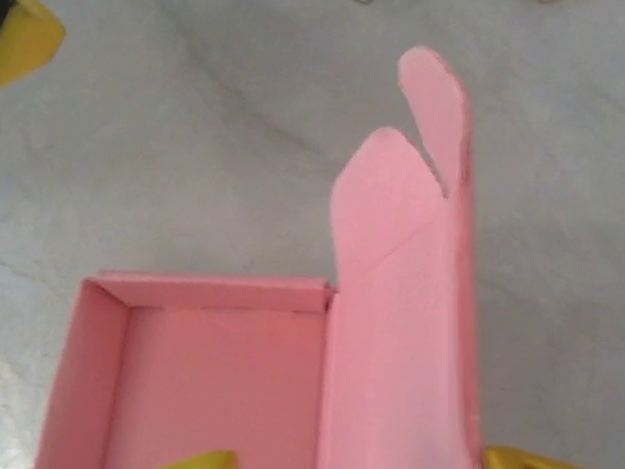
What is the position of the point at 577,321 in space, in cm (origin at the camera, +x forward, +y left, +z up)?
(25.9, -13.1, -4.3)

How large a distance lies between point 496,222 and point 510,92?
81 millimetres

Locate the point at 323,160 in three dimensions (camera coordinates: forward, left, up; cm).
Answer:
(30.2, -0.7, 4.0)

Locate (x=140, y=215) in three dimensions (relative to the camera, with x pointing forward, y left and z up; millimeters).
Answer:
(298, 91, 10)

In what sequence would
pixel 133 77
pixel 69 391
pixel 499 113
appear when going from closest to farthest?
pixel 69 391 → pixel 499 113 → pixel 133 77

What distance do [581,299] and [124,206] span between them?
24.3 centimetres

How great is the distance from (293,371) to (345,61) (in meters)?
0.180

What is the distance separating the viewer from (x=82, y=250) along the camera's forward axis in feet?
0.961

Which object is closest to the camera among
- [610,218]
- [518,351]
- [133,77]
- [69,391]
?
[69,391]

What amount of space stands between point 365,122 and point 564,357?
163 mm

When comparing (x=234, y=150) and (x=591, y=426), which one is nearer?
(x=591, y=426)

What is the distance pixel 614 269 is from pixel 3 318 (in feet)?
1.023

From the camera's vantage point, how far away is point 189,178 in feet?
0.996

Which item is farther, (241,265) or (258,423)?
(241,265)

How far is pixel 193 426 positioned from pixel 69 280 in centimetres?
10.0

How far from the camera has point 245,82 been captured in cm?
32.4

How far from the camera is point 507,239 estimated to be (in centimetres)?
27.7

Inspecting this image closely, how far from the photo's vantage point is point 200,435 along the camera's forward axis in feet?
0.831

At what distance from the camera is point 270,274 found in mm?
280

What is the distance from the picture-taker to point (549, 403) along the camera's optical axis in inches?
9.66

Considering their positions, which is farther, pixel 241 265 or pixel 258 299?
pixel 241 265

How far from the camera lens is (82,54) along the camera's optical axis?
33.9 cm

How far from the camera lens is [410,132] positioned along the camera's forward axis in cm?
30.3
